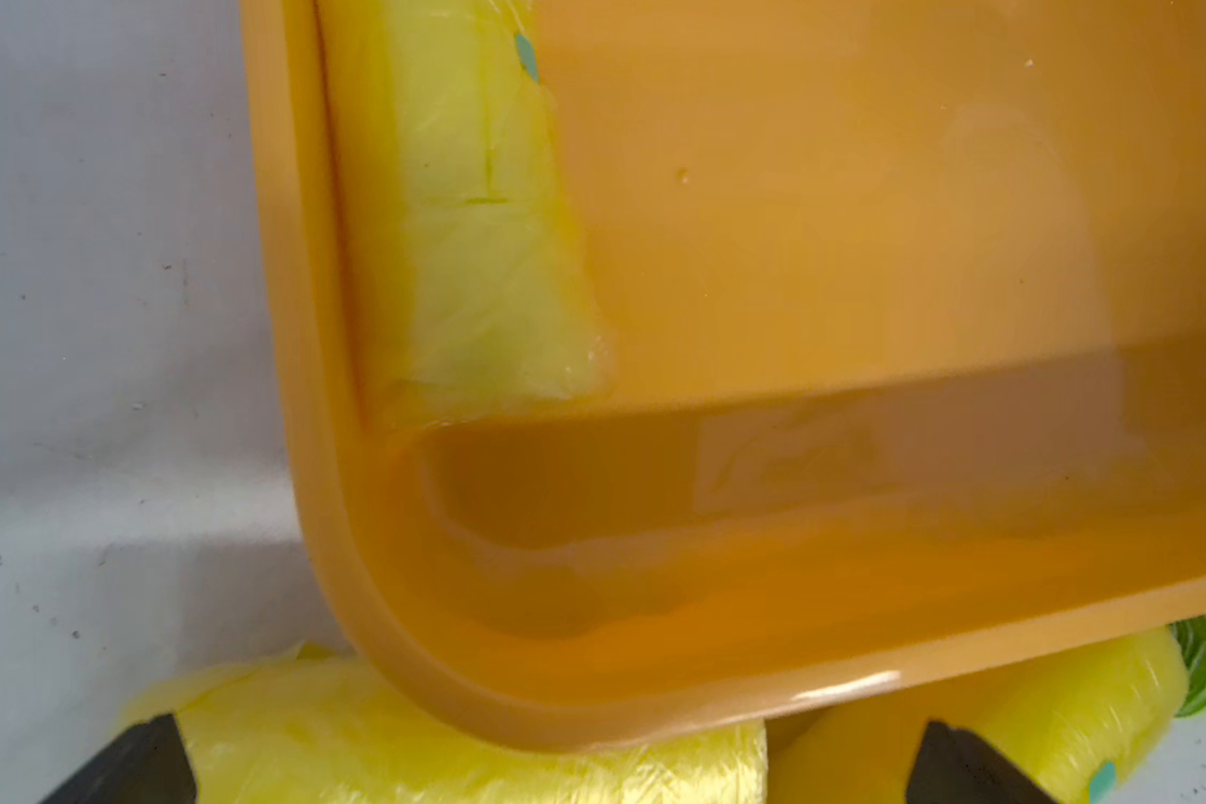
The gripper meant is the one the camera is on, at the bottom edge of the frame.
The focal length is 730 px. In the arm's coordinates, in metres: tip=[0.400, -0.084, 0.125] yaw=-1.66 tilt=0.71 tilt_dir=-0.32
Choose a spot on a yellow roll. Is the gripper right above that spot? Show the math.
Yellow roll: pixel (456, 798)
Where the gripper would land: (546, 712)
Error right in the image ~ -0.014 m
Error up in the image ~ -0.020 m
Image right, in the arm's axes = (cos(yaw), sin(yaw)) = (cos(-1.66), sin(-1.66)) = (-0.089, -0.996)
Image up, in the arm's axes = (-sin(yaw), cos(yaw)) = (0.996, -0.089)
Move = error right * image right + error up * image up = -0.014 * (-0.089, -0.996) + (-0.020) * (0.996, -0.089) = (-0.019, 0.016) m
New position = tip + move = (0.400, -0.084) + (-0.019, 0.016) = (0.381, -0.068) m
Distance to move = sqrt((-0.019)**2 + 0.016**2) = 0.025 m
Lined up (within 0.02 m)? 0.025 >= 0.02, so no
